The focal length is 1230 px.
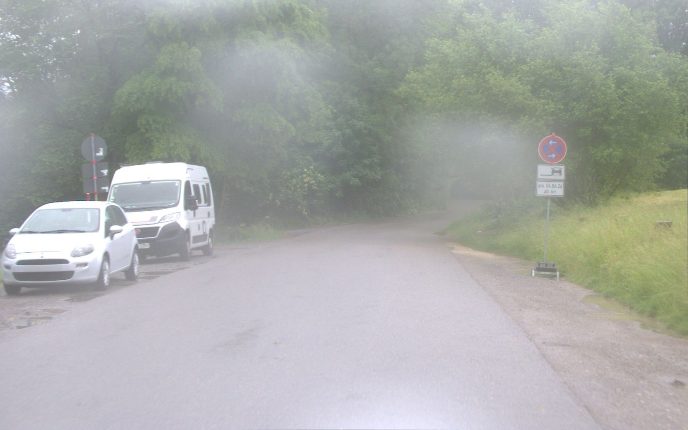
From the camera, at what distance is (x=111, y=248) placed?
65.7 ft

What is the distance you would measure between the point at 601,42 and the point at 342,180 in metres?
26.7

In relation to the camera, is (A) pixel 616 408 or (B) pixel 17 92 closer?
(A) pixel 616 408

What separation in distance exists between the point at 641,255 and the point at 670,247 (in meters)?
1.37

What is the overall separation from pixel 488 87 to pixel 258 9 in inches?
386

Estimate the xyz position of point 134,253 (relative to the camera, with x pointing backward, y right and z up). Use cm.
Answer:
(-2187, -370, -76)

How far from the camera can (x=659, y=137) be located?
3775 centimetres

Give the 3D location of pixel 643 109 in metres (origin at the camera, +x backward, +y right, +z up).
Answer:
(-40.14, 9.88, 3.27)

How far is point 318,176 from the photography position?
2511 inches

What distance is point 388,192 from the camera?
226 ft

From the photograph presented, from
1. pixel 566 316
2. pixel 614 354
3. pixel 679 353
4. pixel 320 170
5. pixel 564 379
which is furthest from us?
pixel 320 170

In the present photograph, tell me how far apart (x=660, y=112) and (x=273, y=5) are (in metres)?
16.6

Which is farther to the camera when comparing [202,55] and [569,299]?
[202,55]

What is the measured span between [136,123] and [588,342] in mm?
36695

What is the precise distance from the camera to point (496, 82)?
128 feet

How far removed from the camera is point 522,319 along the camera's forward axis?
14.7 meters

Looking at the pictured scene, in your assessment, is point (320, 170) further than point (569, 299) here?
Yes

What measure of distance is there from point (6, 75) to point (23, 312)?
33165 millimetres

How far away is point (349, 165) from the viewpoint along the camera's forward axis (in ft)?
218

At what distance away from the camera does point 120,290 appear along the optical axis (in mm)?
19403

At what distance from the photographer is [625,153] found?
36.9 meters

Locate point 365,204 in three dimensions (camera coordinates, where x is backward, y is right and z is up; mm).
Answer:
(-69092, 1340, 354)

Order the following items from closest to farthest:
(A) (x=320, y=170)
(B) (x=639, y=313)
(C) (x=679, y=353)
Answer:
(C) (x=679, y=353)
(B) (x=639, y=313)
(A) (x=320, y=170)
